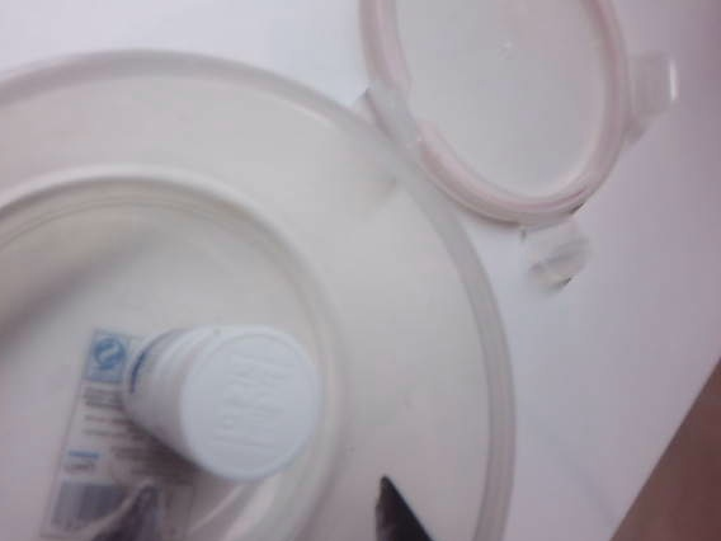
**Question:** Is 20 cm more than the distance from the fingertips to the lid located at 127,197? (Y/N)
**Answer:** Y

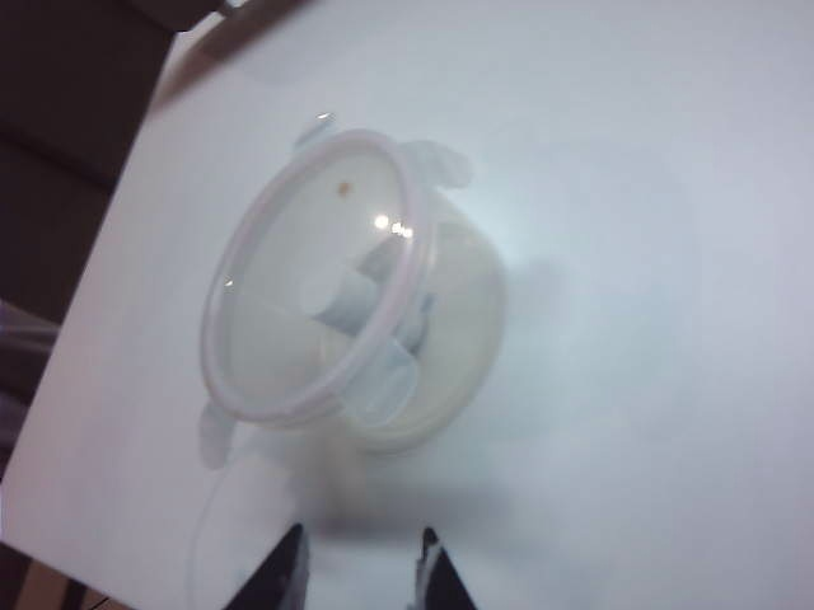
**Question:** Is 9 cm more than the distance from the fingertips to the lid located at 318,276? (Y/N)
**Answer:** N

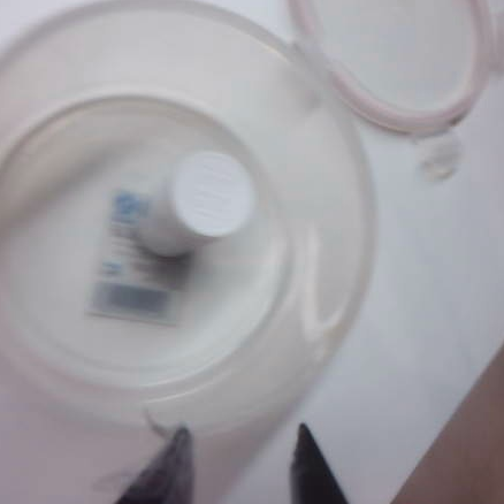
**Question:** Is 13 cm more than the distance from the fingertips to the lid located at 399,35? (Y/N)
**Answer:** N

